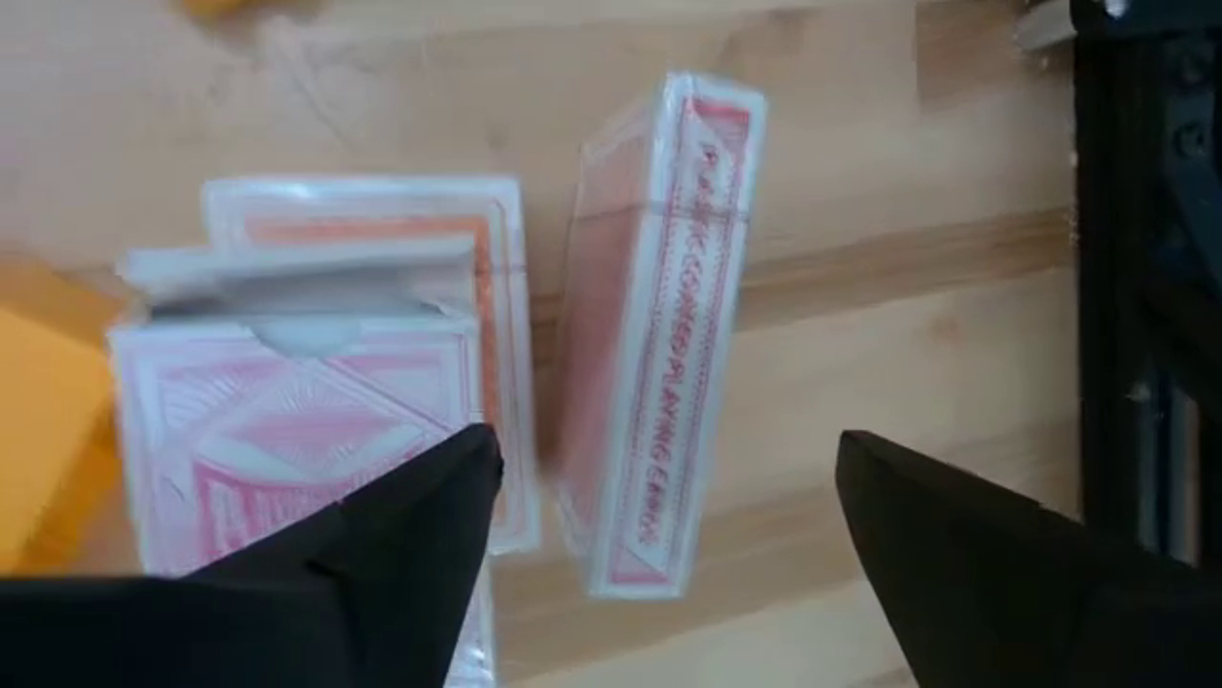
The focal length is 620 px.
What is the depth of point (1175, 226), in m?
0.185
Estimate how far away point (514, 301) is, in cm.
15.2
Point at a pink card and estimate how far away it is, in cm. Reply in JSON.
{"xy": [673, 155], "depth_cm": 10.3}
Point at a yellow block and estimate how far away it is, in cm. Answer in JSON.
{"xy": [58, 436], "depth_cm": 12.0}
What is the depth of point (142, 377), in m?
0.114
